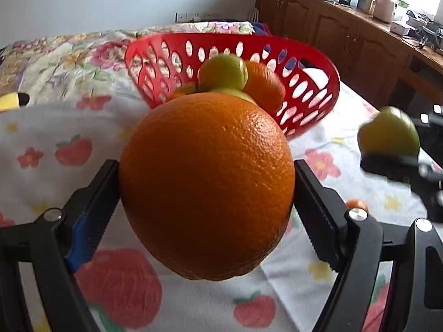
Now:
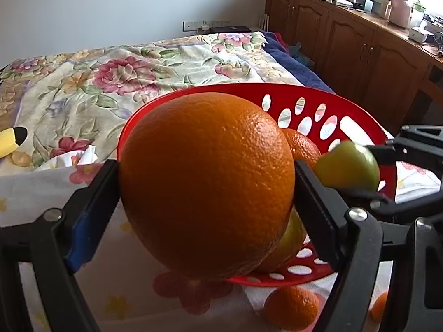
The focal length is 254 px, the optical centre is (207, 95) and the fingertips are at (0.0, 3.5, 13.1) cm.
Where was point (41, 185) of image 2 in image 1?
[50, 111]
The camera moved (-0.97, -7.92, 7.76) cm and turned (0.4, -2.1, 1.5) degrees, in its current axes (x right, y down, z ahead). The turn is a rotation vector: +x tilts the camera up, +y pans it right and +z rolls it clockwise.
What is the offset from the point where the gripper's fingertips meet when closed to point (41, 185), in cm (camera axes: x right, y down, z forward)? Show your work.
In image 1: (50, 111)
Lens distortion: too large to triangulate
Estimated depth ≈ 24.8 cm
Right of the camera ≈ -20.4 cm
Down from the camera ≈ 11.1 cm
From the fingertips = (right, down, depth) - fingertips = (-20.4, 11.1, 24.8) - (0.0, 3.5, 13.1) = (-20.4, 7.6, 11.7) cm
Would the fingertips close on that exact spot? no
